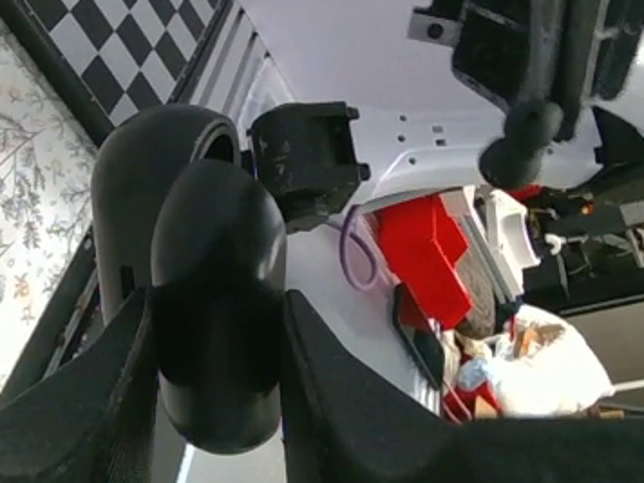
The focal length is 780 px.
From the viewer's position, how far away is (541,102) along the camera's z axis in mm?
211

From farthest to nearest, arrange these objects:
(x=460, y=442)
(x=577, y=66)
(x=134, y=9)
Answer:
(x=134, y=9), (x=577, y=66), (x=460, y=442)

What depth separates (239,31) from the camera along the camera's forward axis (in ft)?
2.671

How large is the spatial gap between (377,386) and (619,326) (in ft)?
15.813

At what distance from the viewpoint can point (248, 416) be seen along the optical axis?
0.142 meters

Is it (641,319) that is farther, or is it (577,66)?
(641,319)

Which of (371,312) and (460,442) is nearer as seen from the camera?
(460,442)

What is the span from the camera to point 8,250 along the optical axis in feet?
1.462

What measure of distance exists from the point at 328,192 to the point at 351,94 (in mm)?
385

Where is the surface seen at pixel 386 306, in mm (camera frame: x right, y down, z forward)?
(77, 81, 1005)

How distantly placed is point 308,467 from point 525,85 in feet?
0.495

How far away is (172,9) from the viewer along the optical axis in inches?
26.24

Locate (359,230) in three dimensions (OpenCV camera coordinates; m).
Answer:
(0.043, -0.015, 0.984)

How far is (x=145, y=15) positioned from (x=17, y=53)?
0.492ft

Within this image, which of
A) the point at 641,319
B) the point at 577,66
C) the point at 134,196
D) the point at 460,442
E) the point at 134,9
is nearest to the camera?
the point at 460,442

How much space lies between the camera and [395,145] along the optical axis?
57.3 centimetres

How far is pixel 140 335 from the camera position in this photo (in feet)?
0.380

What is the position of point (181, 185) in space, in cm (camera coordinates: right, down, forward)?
(-2.4, -0.9, 12.7)

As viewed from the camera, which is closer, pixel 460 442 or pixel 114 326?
pixel 460 442

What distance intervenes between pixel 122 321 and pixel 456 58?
18.9cm

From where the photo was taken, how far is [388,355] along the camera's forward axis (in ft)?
3.147

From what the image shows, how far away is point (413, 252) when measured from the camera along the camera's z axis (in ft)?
3.371

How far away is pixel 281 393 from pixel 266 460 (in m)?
0.535
